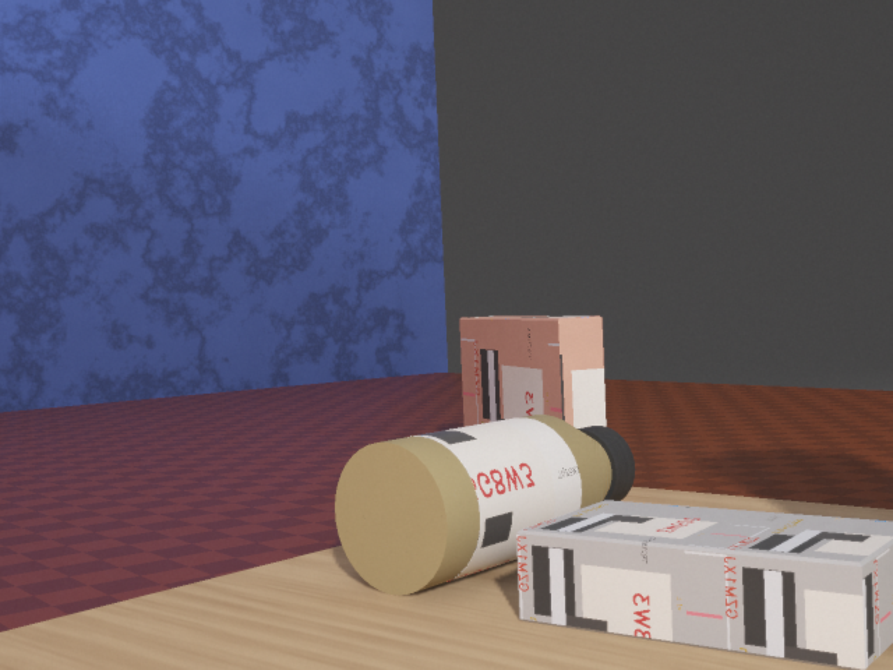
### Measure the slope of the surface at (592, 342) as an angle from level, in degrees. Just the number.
90

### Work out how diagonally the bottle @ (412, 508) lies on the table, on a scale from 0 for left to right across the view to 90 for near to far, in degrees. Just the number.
50

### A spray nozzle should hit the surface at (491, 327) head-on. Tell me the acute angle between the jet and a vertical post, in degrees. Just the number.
89

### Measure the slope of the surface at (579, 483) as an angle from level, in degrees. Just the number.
85

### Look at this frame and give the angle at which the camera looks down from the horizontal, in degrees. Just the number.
2

